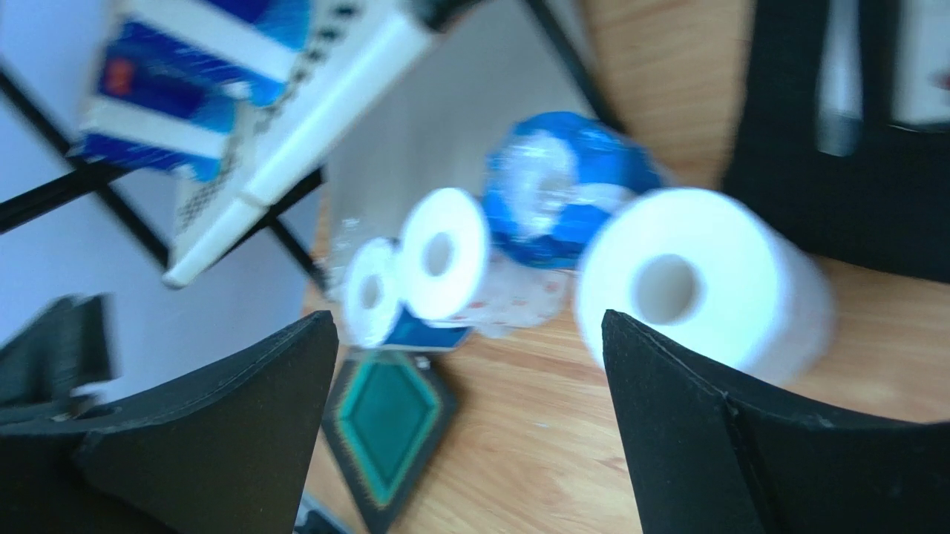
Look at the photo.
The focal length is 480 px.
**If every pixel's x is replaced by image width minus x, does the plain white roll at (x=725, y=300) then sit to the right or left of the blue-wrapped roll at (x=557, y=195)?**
left

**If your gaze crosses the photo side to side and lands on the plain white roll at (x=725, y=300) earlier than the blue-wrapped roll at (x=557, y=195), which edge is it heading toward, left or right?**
left

